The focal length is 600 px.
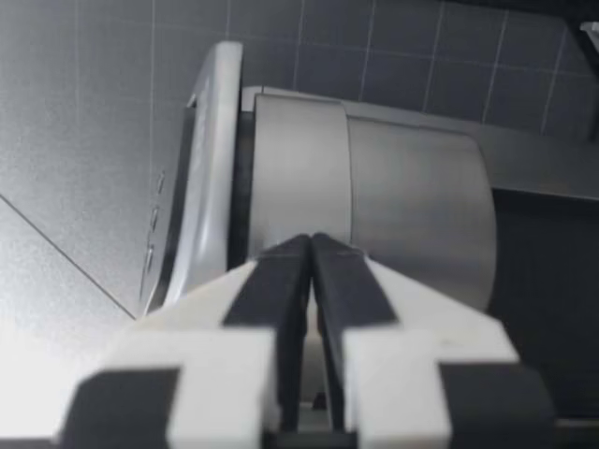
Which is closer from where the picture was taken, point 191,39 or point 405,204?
point 405,204

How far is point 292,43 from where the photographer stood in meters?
0.405

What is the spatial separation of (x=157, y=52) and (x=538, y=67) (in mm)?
278

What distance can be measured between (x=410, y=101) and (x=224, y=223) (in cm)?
30.7

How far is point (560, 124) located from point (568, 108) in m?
0.014

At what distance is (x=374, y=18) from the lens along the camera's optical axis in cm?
40.9

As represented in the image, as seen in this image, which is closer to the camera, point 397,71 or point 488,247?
point 488,247

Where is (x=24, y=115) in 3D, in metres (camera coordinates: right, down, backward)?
(-0.198, -0.072, -0.401)

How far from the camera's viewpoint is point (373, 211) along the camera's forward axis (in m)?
0.200

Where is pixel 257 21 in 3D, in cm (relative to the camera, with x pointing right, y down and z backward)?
(-4.0, -13.3, -39.6)

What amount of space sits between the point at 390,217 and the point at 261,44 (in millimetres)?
243

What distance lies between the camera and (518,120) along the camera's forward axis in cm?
46.5

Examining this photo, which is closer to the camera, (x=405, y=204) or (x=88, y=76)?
(x=405, y=204)

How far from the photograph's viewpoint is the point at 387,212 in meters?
0.201

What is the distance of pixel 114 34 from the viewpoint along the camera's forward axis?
388 millimetres

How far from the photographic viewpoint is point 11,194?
16.71 inches

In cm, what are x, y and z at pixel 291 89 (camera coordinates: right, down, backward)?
(-1.9, -9.3, -42.0)

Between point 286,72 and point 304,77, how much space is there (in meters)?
0.013

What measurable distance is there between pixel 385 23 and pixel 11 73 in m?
0.252

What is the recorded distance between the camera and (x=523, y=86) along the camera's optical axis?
454 mm

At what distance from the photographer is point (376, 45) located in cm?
41.6
